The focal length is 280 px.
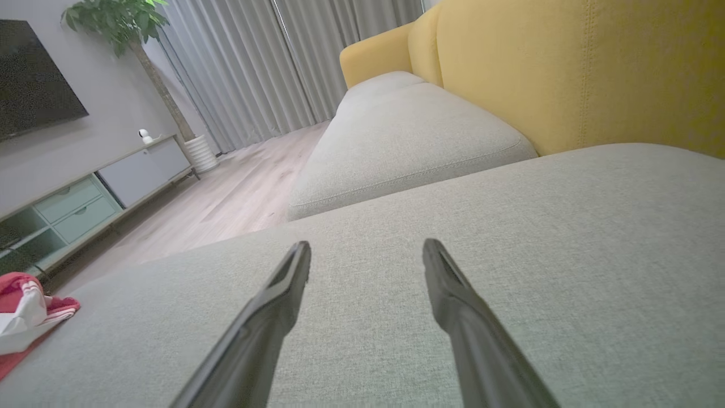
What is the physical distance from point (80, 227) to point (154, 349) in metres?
2.171

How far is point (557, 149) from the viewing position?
0.516 meters

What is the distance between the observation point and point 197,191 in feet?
8.169

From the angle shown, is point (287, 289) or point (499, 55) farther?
point (499, 55)

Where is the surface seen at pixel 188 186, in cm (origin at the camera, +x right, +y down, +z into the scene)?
(-175.6, -40.5, 278.1)

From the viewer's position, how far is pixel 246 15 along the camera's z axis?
9.918 feet

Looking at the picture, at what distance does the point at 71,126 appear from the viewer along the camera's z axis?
2.064 meters

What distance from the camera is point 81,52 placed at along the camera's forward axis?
2.231 metres

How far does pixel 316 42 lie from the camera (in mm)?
3136

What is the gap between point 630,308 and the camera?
17.0cm

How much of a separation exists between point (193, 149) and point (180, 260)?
9.924 feet

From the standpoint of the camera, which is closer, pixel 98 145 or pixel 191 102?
pixel 98 145

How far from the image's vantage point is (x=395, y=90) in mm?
1307

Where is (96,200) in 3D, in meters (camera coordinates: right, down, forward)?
(-1.821, -0.179, 1.842)

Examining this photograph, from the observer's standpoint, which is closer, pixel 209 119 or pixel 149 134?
pixel 149 134

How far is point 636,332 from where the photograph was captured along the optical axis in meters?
0.158

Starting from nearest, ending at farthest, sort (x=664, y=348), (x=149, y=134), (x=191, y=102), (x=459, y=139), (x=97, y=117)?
(x=664, y=348) < (x=459, y=139) < (x=97, y=117) < (x=149, y=134) < (x=191, y=102)

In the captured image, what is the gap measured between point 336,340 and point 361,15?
366.8 cm

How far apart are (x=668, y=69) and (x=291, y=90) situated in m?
3.611

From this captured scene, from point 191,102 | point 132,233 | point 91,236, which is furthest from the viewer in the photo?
point 191,102

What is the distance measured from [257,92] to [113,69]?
4.642 feet

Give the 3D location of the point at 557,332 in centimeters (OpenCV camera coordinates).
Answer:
(12.2, 6.7, 17.2)

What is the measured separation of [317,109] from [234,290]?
3589 mm
